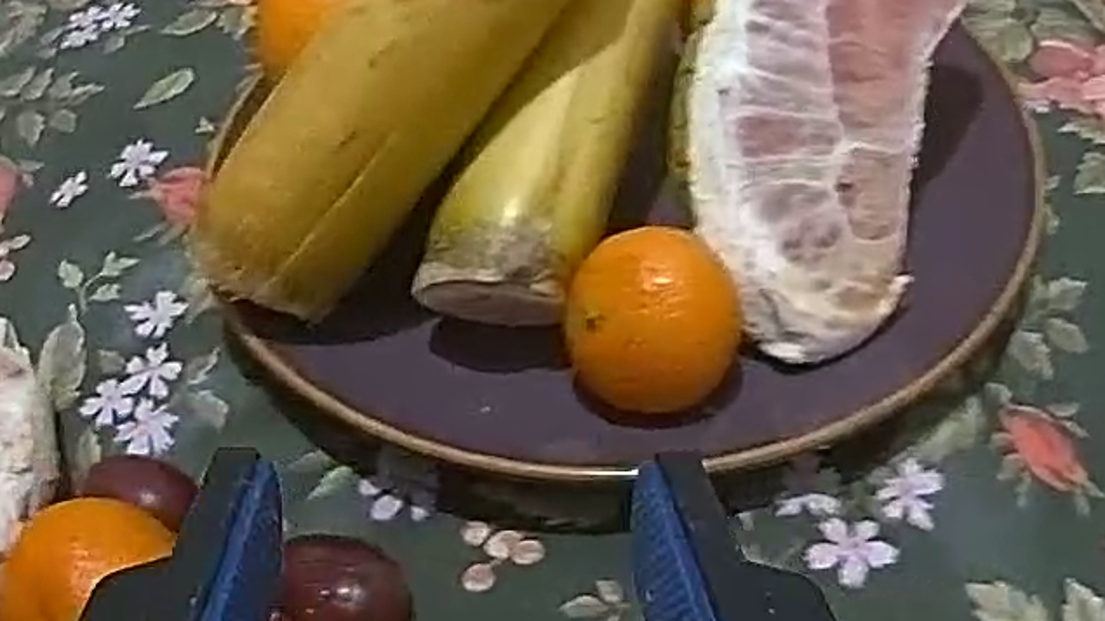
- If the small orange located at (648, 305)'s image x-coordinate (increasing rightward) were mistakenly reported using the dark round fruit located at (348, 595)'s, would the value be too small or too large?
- too small
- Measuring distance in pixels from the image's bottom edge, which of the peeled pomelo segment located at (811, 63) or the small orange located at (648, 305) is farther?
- the peeled pomelo segment
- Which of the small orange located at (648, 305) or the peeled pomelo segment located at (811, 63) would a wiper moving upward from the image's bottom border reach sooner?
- the small orange
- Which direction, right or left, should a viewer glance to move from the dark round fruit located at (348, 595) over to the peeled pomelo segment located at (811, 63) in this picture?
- right
